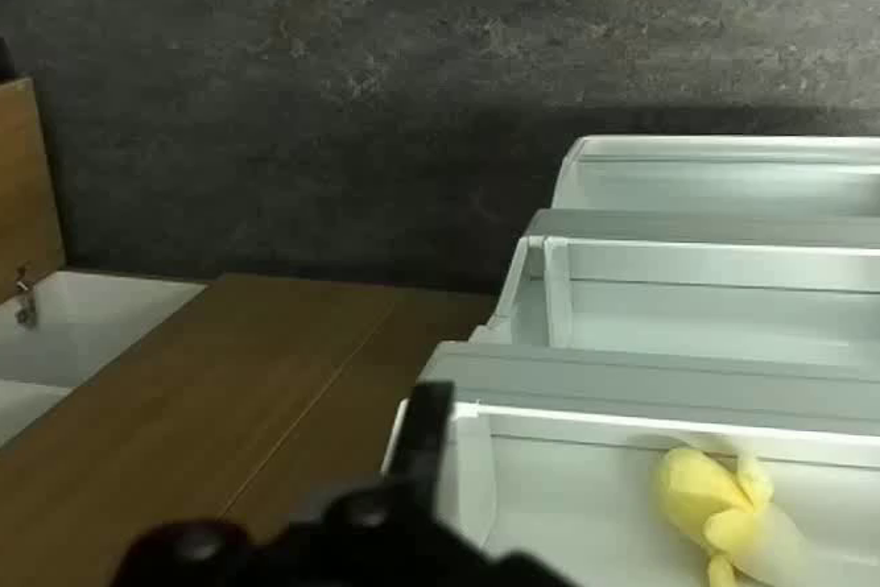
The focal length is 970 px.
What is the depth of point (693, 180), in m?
1.274
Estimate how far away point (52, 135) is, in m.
1.869
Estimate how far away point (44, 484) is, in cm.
120.8
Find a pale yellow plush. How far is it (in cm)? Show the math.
Position in the image: (717, 504)
Endpoints: (691, 447), (763, 582)
Span in the image = √((763 − 691)² + (582 − 447)²) = 153 px
Physical span ≈ 10.9 cm
Depth = focal length × physical span / span in the image = 970 × 10.9 / 153 = 69.1 cm
